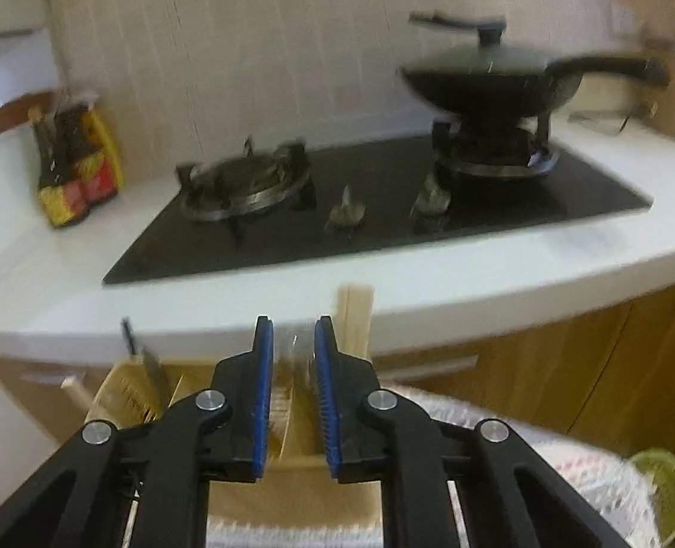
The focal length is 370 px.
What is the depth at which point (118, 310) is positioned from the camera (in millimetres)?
345

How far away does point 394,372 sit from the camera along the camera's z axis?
1.173 ft

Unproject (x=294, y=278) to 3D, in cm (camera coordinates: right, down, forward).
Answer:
(-4.1, 0.4, 35.1)

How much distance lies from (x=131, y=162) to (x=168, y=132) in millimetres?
140

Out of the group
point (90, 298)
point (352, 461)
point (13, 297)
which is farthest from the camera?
point (13, 297)

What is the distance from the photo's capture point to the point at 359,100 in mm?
740

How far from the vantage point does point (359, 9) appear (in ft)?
2.05

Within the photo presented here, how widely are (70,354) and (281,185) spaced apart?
37.8 cm

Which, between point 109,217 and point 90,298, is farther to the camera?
point 109,217

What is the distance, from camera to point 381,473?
69 millimetres

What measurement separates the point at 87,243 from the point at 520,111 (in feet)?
2.33

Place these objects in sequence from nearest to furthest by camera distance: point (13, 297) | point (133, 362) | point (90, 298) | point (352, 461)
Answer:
point (352, 461) < point (133, 362) < point (90, 298) < point (13, 297)

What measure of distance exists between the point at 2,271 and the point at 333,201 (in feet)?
2.07

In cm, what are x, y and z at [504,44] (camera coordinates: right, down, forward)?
(28.0, -35.2, 45.5)

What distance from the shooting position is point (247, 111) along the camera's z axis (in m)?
0.75

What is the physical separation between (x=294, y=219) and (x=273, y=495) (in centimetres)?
32.7

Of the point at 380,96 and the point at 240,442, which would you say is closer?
the point at 240,442

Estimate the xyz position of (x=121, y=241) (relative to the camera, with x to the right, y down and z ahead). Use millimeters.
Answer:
(-338, -46, 501)

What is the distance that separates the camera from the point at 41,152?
1.754 ft

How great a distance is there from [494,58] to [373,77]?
36.9 centimetres

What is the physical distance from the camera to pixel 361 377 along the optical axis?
0.09 metres

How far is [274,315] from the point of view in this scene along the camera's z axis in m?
0.31

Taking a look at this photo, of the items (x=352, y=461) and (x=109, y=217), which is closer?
(x=352, y=461)
